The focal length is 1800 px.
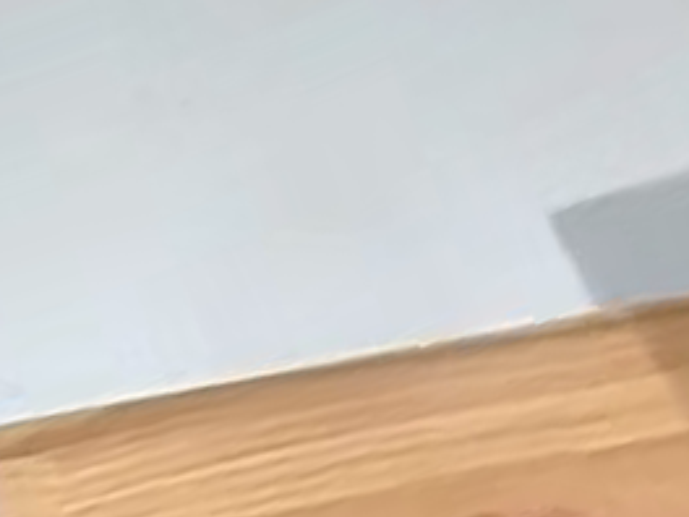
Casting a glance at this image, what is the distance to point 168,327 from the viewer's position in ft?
2.631

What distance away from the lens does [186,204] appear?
2.695 feet

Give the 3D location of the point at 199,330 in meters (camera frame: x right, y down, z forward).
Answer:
(-0.065, 0.032, 0.802)

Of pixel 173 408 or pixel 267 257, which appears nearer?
pixel 173 408

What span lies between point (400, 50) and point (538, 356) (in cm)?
19.6

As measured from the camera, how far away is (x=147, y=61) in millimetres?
847

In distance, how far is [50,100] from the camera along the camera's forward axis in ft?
2.751

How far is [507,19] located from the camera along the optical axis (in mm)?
832

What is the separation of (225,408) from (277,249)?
145 mm

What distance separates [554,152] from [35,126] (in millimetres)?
238

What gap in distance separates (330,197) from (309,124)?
3.8 centimetres

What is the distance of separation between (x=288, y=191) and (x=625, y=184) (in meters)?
0.150

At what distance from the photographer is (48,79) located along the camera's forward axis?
0.845 meters

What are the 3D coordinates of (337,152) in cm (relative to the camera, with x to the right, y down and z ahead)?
(-0.3, -4.8, 82.2)

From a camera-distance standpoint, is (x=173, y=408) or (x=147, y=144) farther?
(x=147, y=144)

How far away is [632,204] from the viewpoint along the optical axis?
0.762m

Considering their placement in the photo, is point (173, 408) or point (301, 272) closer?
point (173, 408)

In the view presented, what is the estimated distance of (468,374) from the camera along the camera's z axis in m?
0.693

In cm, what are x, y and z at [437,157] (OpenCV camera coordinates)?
(4.1, -4.5, 81.3)

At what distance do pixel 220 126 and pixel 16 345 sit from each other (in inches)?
5.46

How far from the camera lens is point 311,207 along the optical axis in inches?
32.19
